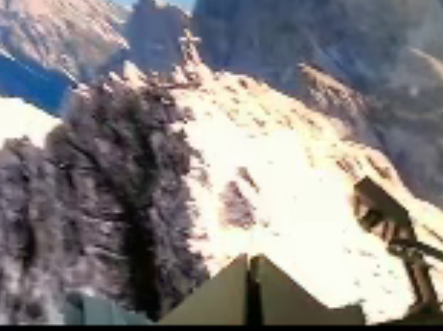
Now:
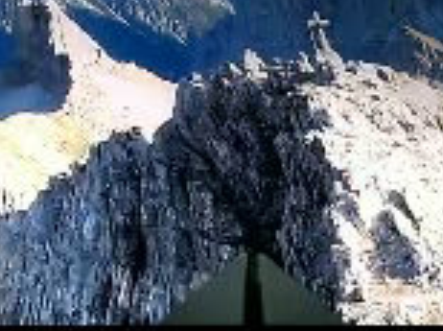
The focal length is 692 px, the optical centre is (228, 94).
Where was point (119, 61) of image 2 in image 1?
[3, 96]
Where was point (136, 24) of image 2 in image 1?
[22, 59]
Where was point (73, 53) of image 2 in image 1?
out of view
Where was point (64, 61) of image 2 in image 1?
out of view
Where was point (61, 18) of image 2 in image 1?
out of view
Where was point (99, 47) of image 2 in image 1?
out of view
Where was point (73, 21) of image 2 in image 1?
out of view
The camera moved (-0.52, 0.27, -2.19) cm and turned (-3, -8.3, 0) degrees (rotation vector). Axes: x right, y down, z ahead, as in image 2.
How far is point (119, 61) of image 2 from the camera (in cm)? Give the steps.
Match in image 1: (3, 96)
Lens distortion: small
With the camera's turn undone = (3, 96) rotated by (3, 8.3, 0) degrees = (109, 60)
Disparity in x = 109 − 119 = -10 px
Pixels from centre = 109 − 228 = -119 px
Depth = (focal length × move right − pixels from centre × move ahead) ÷ disparity = (692 × (-0.52) − (-119) × (-2.19)) ÷ (-10) = (-359.84 − 260.61) ÷ (-10) = -620.45 ÷ (-10) = 62.0 cm
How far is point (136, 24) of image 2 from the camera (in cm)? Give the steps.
Match in image 1: (22, 59)
Lens distortion: small
With the camera's turn undone = (22, 59) rotated by (3, 8.3, 0) degrees = (127, 24)
Disparity in x = 127 − 136 = -9 px, too small to triangulate
Estimated depth ≈ 63.2 cm
